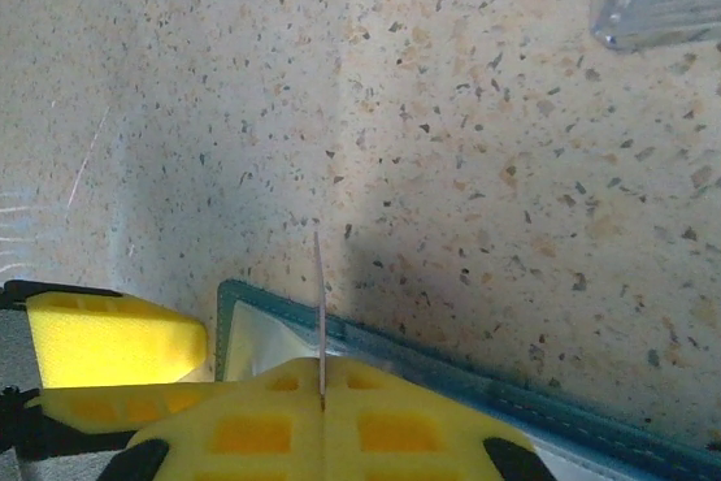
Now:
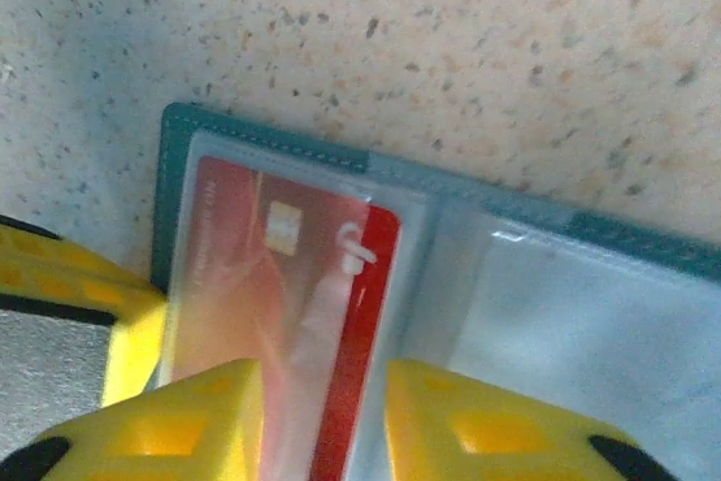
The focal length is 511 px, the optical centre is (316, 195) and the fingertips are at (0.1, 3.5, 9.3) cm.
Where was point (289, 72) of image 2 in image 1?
[298, 263]
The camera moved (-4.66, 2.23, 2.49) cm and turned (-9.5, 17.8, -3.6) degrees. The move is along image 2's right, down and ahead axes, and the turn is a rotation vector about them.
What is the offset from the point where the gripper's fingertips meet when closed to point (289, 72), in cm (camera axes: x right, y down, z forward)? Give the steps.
Match in image 1: (298, 263)
Lens distortion: small
With the camera's turn undone = (298, 263) rotated by (9.5, -17.8, 3.6) degrees = (131, 172)
Parallax in x = 131 − 289 = -158 px
Pixels from centre = 131 − 316 = -185 px
Depth = (focal length × move right − pixels from centre × move ahead) ÷ parallax = (511 × (-4.66) − (-185) × 2.49) ÷ (-158) = (-2381.26 − (-460.65)) ÷ (-158) = -1920.61 ÷ (-158) = 12.2 cm
Right of the camera = (x − centre x) × depth ÷ focal length = (289 − 316) × 12.2 ÷ 511 = -0.6 cm
Down from the camera = (y − centre y) × depth ÷ focal length = (72 − 195) × 12.2 ÷ 511 = -2.9 cm
Offset = (right, down, depth) − fingertips = (-0.6, -2.9, 12.2) − (0.1, 3.5, 9.3) = (-0.7, -6.4, 2.9) cm
Would closing now pinch that exact spot? no
